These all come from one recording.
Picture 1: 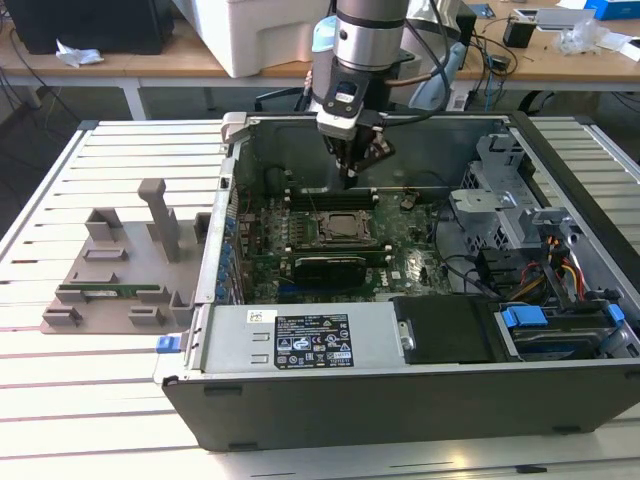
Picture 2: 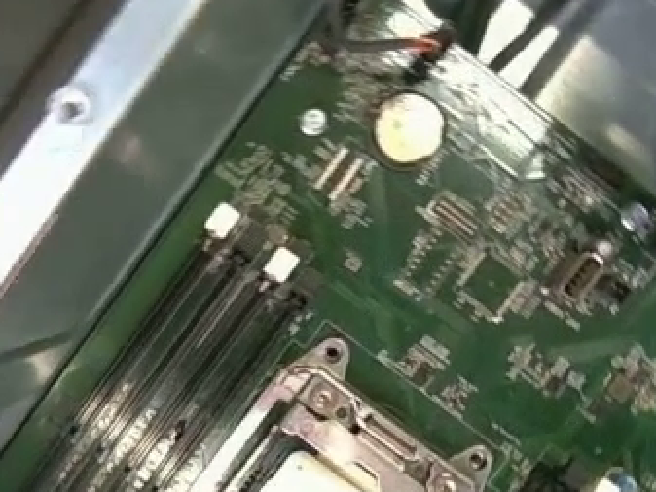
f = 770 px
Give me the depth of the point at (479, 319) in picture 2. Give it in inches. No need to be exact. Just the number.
10
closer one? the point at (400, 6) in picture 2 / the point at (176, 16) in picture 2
point at (176, 16) in picture 2
